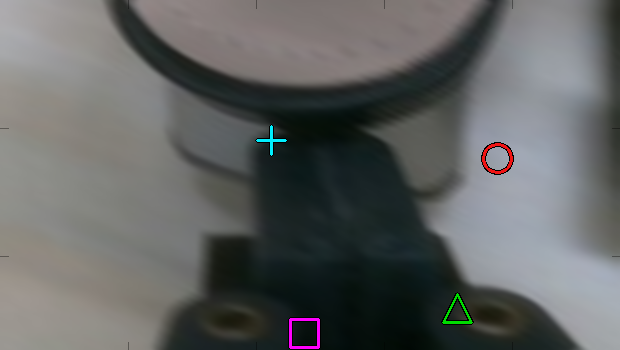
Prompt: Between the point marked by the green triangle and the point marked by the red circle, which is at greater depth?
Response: the point marked by the red circle

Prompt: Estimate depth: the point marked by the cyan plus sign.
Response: 100 mm

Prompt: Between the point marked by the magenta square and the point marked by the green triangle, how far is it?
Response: 15 mm

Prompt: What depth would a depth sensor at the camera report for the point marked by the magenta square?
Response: 79 mm

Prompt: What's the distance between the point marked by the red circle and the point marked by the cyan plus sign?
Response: 66 mm

